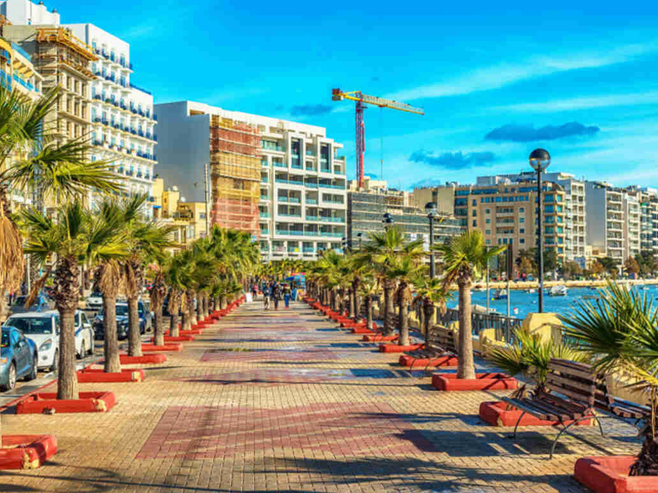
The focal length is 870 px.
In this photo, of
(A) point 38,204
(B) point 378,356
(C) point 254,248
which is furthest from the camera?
(C) point 254,248

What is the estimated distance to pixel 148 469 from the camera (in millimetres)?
9855

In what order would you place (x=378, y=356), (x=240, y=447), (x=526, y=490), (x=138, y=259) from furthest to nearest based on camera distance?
(x=378, y=356)
(x=138, y=259)
(x=240, y=447)
(x=526, y=490)

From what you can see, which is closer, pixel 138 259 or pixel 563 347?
pixel 563 347

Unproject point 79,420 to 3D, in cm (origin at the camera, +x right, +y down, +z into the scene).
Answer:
(-385, 269, 1327)

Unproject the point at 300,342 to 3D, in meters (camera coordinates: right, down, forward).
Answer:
(-1.00, 3.33, 29.97)

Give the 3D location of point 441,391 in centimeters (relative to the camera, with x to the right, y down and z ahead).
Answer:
(211, 274, 1651)

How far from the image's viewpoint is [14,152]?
37.2ft

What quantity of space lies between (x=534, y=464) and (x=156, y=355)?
44.3 ft

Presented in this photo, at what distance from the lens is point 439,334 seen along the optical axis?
1958cm

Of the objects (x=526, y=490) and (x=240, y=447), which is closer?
(x=526, y=490)

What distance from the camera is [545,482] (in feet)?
30.2

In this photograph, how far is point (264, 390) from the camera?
55.2 ft

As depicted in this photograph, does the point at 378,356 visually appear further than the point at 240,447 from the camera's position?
Yes

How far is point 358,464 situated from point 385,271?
51.8ft

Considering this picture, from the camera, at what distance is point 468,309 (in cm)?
1687

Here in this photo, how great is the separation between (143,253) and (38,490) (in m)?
12.3

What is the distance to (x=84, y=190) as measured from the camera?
11013mm

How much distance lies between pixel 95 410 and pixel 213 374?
5.85 m

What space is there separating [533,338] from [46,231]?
7.90 meters

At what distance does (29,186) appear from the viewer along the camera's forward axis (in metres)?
10.8

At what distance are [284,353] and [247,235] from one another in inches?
1587

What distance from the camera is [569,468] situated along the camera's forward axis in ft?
32.3
